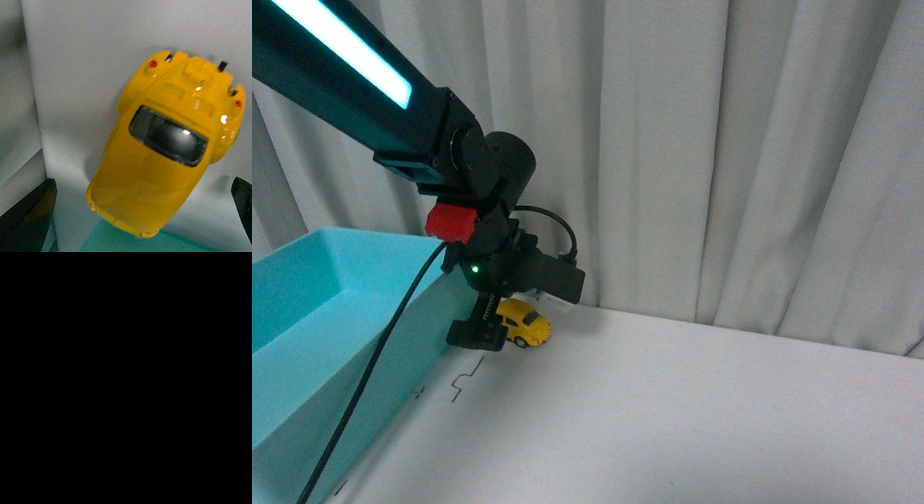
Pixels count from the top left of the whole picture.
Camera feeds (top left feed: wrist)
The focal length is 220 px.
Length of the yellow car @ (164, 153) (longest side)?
~0.082 m
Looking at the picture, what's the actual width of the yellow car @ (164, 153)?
~0.036 m
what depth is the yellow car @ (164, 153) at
~0.073 m
